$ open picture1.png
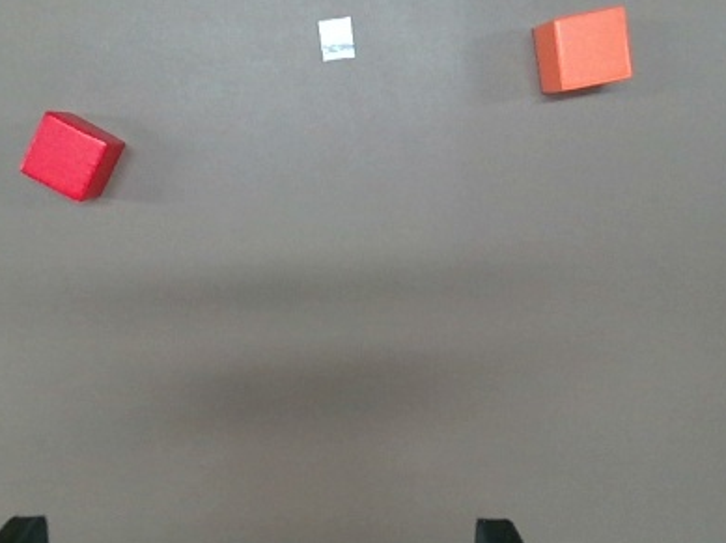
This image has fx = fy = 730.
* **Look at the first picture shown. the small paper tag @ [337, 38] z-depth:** 0.54 m.
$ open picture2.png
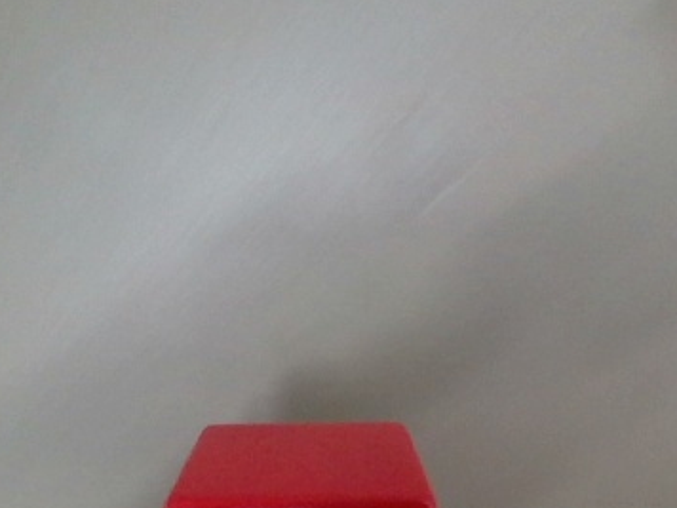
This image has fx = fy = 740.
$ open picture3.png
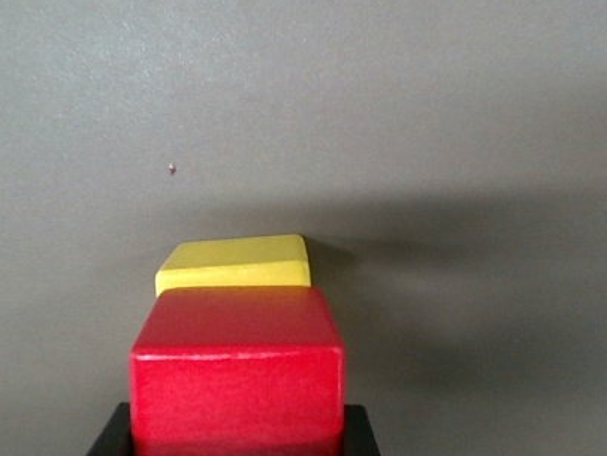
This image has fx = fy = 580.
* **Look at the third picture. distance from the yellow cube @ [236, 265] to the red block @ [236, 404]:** 0.06 m.
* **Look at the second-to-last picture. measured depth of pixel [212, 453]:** 0.16 m.
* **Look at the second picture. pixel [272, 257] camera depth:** 0.26 m.
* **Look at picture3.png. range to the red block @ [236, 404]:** 0.14 m.
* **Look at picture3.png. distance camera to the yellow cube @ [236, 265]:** 0.19 m.
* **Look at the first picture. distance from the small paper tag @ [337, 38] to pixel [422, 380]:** 0.28 m.
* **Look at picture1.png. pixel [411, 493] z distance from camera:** 0.61 m.
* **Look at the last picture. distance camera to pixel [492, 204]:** 0.23 m.
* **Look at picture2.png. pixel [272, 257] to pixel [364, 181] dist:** 0.04 m.
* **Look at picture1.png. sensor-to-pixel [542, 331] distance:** 0.59 m.
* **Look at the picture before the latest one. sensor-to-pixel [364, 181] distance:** 0.26 m.
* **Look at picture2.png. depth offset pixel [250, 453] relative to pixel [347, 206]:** -0.11 m.
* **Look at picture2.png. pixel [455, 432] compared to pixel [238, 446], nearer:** Pixel [238, 446].
